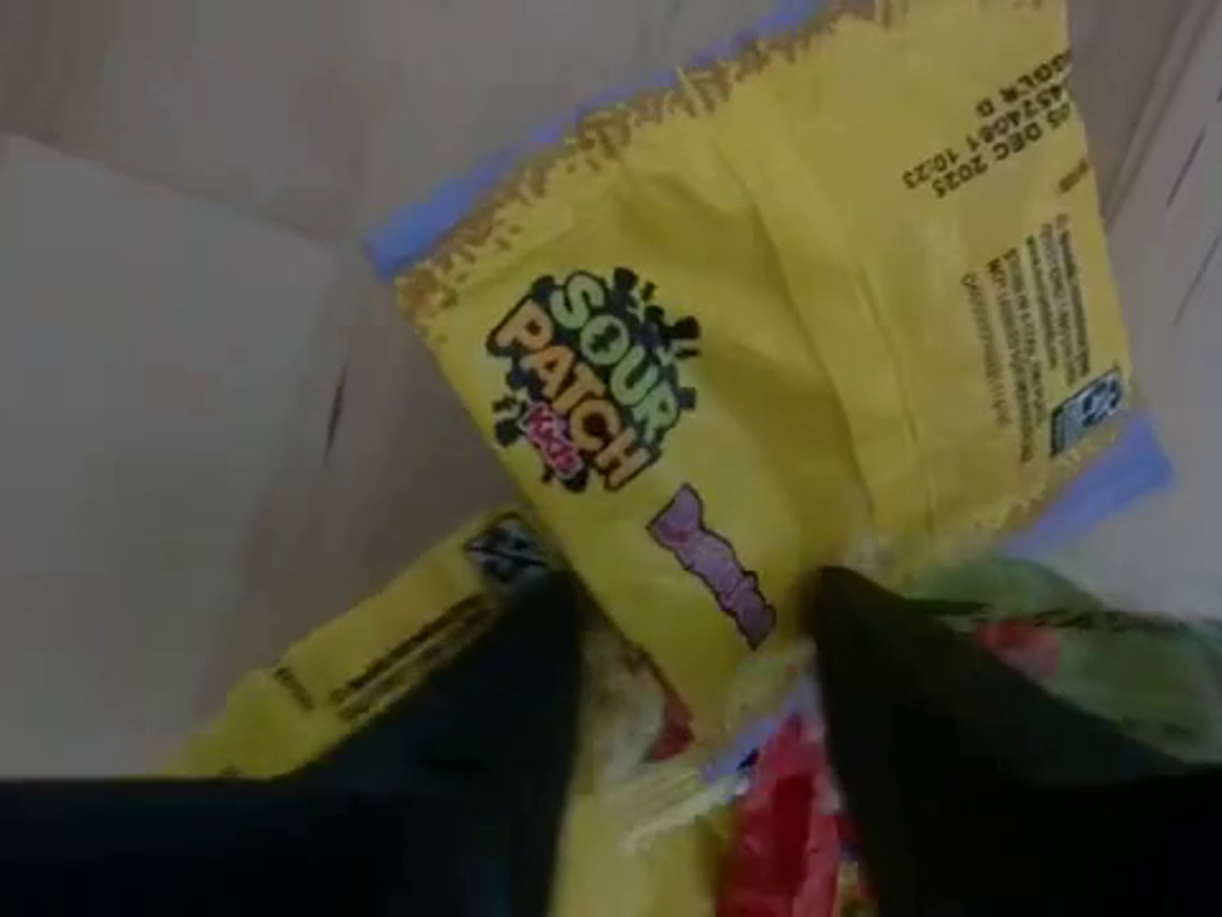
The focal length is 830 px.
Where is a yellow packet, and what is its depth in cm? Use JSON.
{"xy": [759, 304], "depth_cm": 8.8}
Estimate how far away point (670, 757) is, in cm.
9.7
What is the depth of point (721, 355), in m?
0.088
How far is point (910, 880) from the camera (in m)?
0.076
